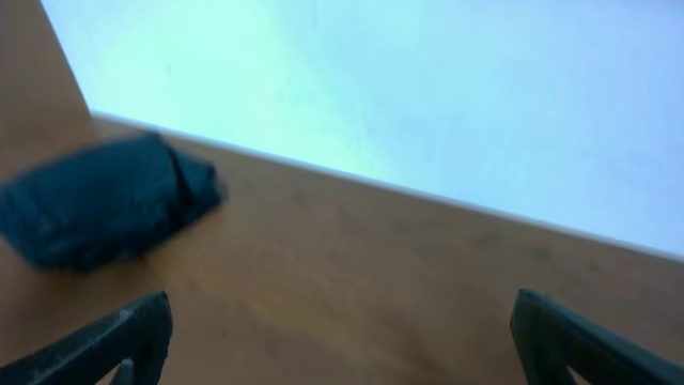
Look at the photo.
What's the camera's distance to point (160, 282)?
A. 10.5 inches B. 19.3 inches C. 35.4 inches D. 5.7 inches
B
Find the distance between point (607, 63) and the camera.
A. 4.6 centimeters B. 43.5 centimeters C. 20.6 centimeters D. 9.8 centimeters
B
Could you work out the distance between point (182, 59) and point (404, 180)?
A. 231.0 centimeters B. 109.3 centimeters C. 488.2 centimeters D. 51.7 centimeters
D
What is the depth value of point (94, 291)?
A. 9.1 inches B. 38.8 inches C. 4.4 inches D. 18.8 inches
D
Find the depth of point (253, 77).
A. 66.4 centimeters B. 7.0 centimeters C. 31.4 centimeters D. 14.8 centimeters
A
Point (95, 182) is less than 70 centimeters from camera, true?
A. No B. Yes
B
